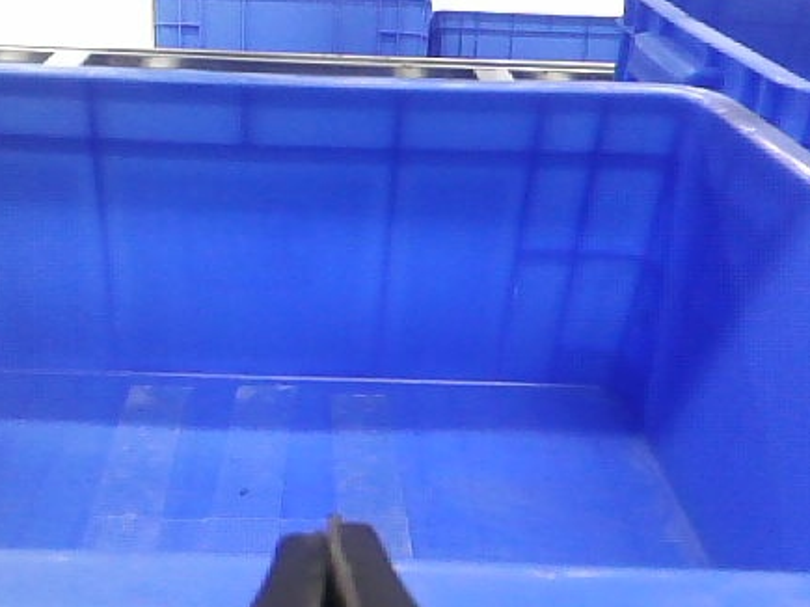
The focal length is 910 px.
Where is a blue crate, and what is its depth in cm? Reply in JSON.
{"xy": [235, 10], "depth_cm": 113.1}
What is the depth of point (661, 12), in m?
0.578
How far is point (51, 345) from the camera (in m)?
0.452
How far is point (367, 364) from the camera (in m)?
0.456
